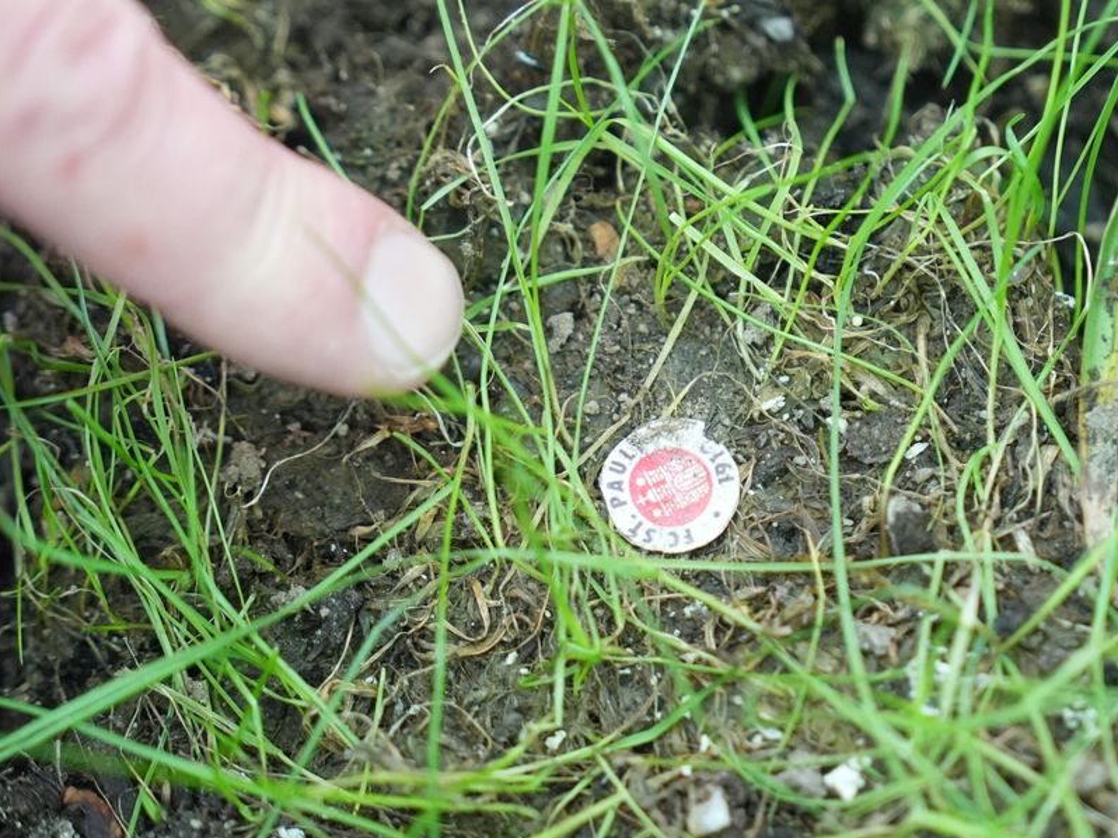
Pixel [935, 555] and the red and white badge at [670, 486] sit about 3.0 cm from each other.
Looking through the camera, the red and white badge at [670, 486] is about 18.7 cm away.
The straight-line distance between pixel [510, 334] and pixel [873, 300] is 4.0 cm.
From the lens, pixel [510, 334] is about 19.9 cm away.
Pixel [873, 300] has a depth from the camera of 19.4 cm.
The distance from the camera to pixel [559, 316] is 19.9 cm.
